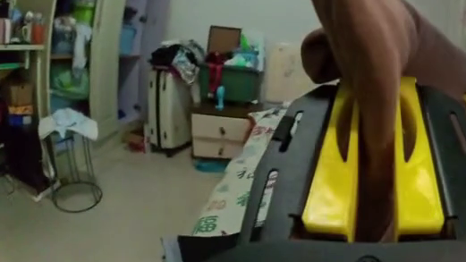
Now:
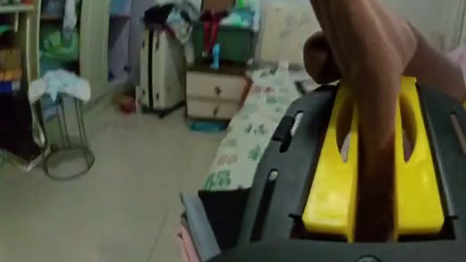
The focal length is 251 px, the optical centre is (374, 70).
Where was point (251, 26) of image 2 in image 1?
[256, 66]
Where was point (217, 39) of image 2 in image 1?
[222, 80]
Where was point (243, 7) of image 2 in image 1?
[247, 48]
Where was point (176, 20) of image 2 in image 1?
[182, 61]
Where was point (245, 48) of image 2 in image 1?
[250, 89]
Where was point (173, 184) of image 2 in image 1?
[178, 223]
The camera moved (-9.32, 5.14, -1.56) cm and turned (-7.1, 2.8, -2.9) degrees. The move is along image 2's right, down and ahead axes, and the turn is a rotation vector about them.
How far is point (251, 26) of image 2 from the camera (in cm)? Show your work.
In image 1: (256, 66)
Lens distortion: too large to triangulate
Estimated depth ≈ 285.3 cm
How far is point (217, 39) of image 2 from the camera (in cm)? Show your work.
In image 1: (222, 80)
Lens distortion: too large to triangulate
Estimated depth ≈ 249.5 cm
